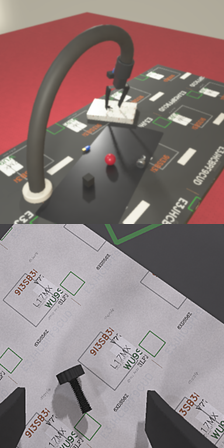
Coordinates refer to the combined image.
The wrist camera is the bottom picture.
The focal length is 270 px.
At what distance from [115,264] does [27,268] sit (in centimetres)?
5.2

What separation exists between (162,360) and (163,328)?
17 mm

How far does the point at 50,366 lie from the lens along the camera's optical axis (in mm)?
148

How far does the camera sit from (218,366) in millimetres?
149

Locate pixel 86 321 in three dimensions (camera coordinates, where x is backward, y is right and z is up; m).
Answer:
(-0.152, -0.015, 0.008)

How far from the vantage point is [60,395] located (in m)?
0.146

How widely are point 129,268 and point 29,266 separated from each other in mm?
59

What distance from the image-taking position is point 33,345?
15.0 cm

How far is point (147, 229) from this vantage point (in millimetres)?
186

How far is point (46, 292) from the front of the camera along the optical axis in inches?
6.06

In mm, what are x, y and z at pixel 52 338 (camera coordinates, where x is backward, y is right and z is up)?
(-150, -34, -2)

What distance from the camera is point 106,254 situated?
157 mm

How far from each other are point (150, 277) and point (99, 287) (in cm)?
2.9

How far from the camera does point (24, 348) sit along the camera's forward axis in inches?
5.88
